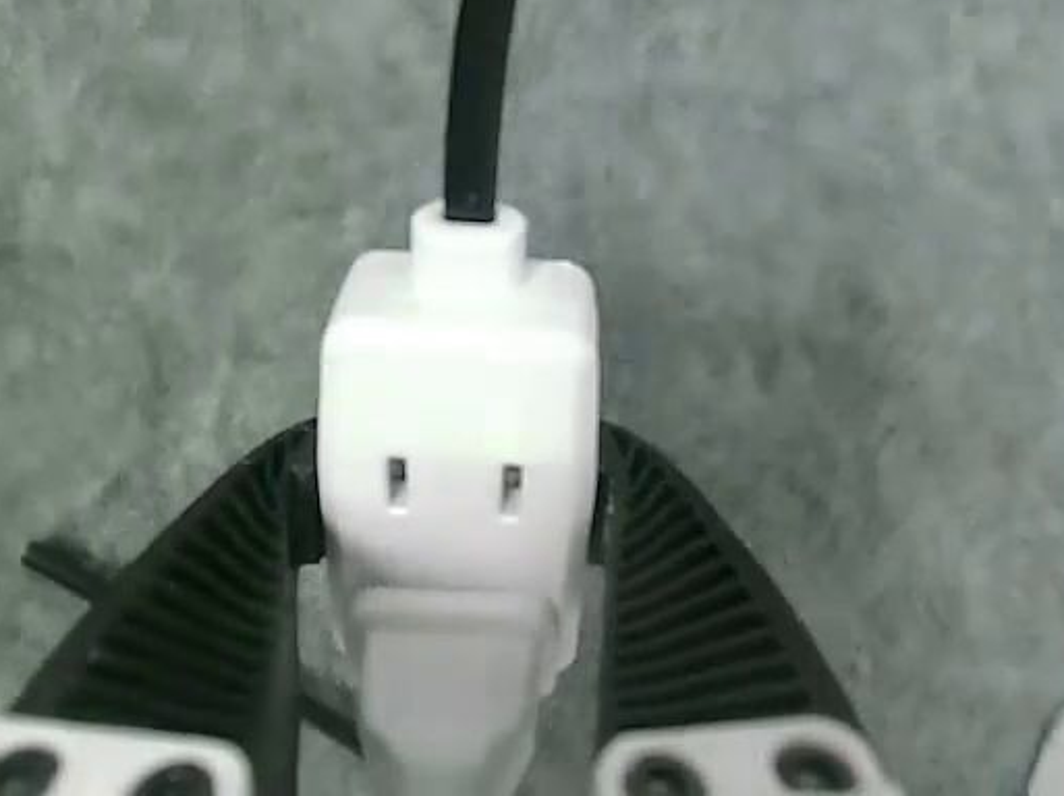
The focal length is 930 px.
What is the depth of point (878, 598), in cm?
16.0
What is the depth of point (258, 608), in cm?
9.4
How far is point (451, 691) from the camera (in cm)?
10.9
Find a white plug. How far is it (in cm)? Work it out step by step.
Position in the image: (451, 452)
Endpoints: (321, 494), (592, 505)
Span in the image = √((592 - 321)² + (505 - 494)²) = 271 px
Actual span ≈ 3.3 cm
Depth = focal length · actual span / span in the image = 930 · 3.3 / 271 = 11.3 cm
